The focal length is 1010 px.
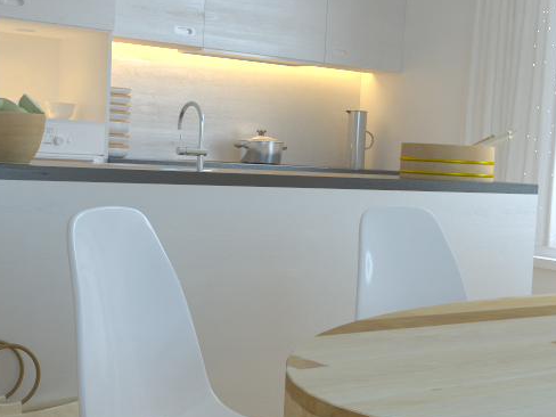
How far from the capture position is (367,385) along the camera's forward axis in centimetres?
129

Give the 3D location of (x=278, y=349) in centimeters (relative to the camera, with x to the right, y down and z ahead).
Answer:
(0, 46, 327)

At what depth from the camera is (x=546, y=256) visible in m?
5.27

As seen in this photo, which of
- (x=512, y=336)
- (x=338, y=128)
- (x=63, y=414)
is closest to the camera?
(x=512, y=336)

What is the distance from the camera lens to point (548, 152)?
5129mm

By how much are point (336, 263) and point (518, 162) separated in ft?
7.10

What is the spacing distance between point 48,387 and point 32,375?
2.4 inches

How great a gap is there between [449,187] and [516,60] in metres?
1.86

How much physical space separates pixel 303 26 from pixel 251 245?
2.76m

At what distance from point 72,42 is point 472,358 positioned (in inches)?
159

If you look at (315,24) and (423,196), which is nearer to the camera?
(423,196)

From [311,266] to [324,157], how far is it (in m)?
3.05

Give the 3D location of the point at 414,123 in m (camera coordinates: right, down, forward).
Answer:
(0.82, -0.51, 6.04)

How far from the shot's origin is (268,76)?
19.8 ft

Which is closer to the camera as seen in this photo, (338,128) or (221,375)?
(221,375)

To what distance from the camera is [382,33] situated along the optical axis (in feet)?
19.8

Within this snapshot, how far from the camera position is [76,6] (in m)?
4.71

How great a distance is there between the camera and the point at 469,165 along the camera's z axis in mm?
3846

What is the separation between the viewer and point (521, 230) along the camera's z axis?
3.91 metres

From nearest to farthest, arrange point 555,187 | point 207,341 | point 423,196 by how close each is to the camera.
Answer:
point 207,341 → point 423,196 → point 555,187

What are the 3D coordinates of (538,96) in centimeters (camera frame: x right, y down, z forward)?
(135, -58, 514)

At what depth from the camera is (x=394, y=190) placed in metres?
3.51

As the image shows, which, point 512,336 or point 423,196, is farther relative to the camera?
point 423,196
